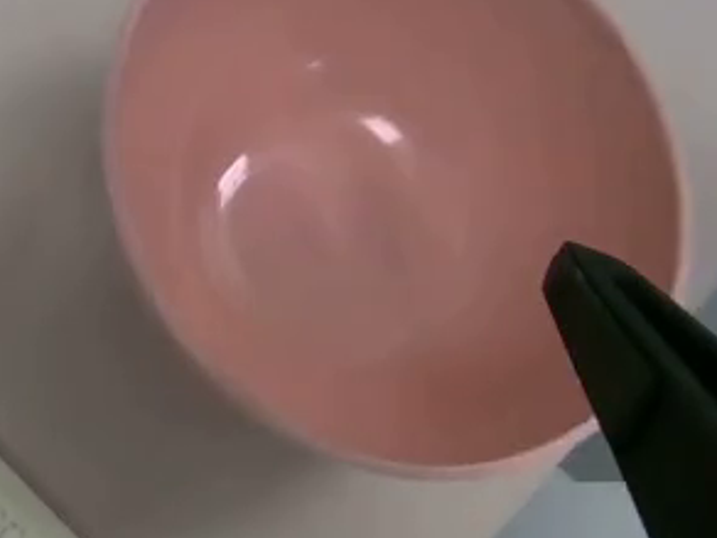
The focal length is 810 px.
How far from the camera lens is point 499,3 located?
0.785ft

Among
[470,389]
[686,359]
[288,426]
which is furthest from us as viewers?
[470,389]

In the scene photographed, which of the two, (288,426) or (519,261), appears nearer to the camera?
(288,426)

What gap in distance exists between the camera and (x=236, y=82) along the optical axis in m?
0.236

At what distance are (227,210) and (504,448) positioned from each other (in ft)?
0.368

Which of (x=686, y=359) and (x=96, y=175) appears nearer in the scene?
(x=686, y=359)

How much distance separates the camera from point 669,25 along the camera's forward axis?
351mm

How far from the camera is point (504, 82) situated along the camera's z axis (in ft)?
0.822

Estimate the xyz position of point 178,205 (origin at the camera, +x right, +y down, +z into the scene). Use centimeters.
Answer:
(-5.3, -1.9, 22.8)

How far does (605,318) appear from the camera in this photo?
0.116 m

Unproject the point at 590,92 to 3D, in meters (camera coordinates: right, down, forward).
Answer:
(0.060, -0.047, 0.238)

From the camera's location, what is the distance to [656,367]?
10.6 centimetres

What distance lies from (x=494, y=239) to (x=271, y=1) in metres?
0.097

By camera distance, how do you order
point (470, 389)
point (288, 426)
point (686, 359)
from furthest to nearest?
point (470, 389) > point (288, 426) > point (686, 359)

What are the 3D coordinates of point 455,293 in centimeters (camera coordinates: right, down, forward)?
(2.8, 0.8, 25.8)

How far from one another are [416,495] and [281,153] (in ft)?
0.377

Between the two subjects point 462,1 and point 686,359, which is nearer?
point 686,359

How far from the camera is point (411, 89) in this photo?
25.8cm

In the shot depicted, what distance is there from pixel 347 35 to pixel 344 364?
98mm

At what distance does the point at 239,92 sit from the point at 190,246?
4.8cm

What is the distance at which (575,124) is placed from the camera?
242 millimetres

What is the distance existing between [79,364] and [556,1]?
0.164 metres

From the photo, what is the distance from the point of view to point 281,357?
237mm
